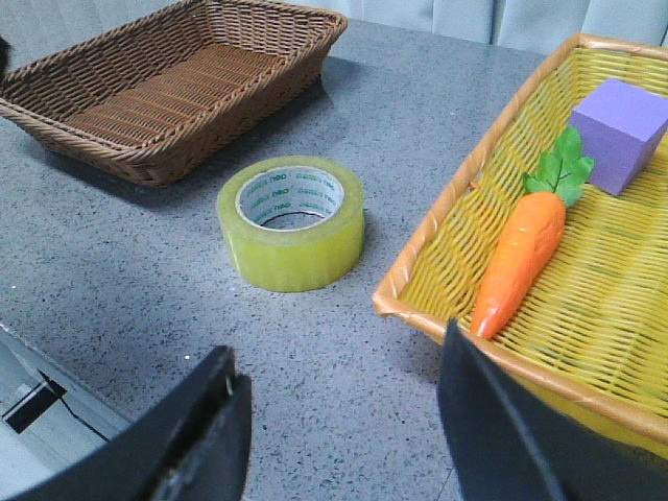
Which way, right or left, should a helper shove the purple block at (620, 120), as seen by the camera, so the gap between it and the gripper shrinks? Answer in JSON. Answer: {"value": "left"}
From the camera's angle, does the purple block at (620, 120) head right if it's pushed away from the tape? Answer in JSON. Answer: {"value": "yes"}
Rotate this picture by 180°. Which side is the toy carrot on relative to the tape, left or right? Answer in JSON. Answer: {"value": "left"}
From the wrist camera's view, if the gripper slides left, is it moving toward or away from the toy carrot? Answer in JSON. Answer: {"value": "away from"}
